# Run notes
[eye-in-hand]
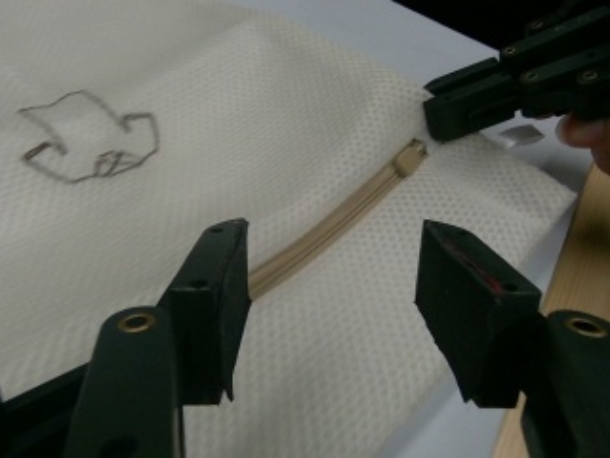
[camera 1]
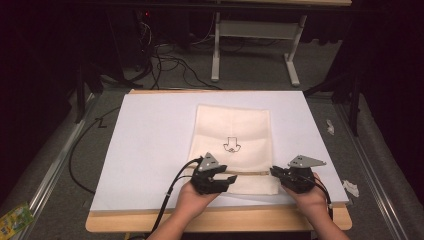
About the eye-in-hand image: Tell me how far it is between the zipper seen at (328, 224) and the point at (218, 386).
13.4 cm
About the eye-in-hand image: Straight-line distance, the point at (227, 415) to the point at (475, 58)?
36.5 cm
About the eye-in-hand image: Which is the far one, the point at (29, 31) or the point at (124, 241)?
the point at (29, 31)
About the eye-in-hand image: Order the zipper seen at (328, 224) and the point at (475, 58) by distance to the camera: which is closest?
the zipper seen at (328, 224)
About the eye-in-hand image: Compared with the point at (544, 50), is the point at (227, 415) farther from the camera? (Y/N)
N
